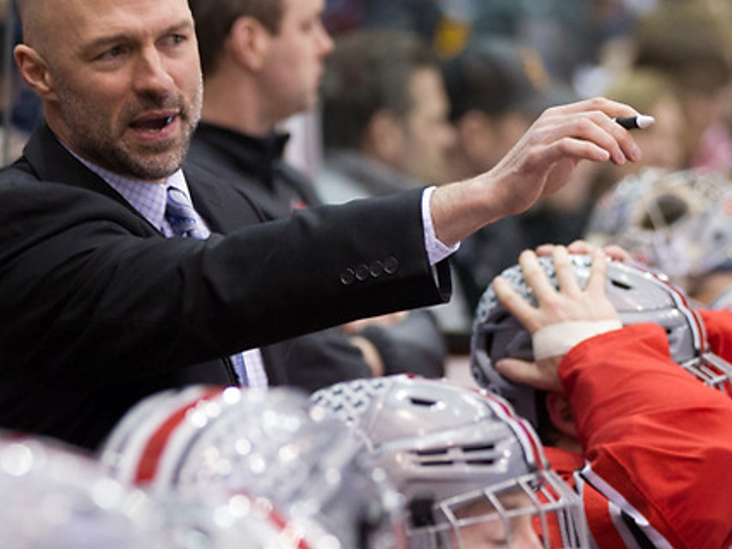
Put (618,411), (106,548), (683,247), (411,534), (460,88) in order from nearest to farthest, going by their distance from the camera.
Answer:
1. (106,548)
2. (411,534)
3. (618,411)
4. (683,247)
5. (460,88)

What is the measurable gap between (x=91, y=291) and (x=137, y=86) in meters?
0.43

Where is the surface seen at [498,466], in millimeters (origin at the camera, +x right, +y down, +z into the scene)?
(139, 202, 3797)

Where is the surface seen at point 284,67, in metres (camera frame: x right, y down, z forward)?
(-0.17, -0.43, 7.48)

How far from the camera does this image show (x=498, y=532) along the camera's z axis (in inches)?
149

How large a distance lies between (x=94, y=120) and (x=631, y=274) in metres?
0.96

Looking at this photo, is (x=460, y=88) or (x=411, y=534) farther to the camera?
(x=460, y=88)

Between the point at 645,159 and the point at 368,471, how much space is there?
8087 millimetres

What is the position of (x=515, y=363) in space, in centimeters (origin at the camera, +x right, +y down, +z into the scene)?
(21, 12, 500)

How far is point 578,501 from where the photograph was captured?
12.9 feet

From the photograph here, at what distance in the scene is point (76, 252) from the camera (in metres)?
4.30

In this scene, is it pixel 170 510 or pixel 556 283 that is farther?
pixel 556 283

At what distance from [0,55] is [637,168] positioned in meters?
4.46

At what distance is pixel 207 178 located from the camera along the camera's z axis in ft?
17.6

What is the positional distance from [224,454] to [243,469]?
21 mm

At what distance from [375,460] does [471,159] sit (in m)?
7.78

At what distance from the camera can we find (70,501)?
2.48 m

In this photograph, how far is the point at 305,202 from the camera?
8.26 metres

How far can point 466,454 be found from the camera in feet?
12.4

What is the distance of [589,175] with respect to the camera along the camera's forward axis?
11.7m

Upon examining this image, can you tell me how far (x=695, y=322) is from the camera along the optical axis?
5169 mm

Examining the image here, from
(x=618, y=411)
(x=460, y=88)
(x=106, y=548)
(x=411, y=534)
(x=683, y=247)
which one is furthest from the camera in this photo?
(x=460, y=88)
